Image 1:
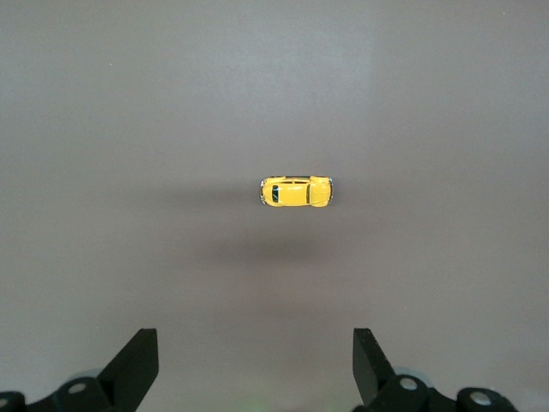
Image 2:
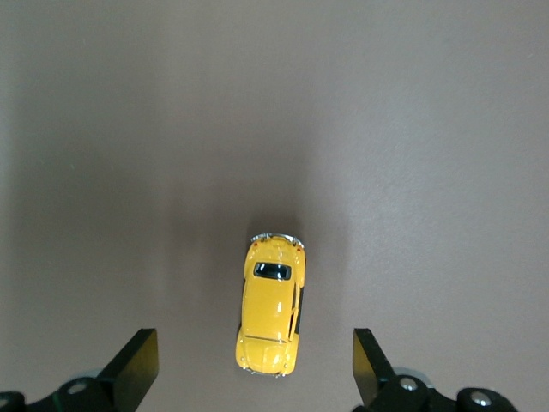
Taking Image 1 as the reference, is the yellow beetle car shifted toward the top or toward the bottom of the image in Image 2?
toward the bottom
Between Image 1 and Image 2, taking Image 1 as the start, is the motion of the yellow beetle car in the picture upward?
no
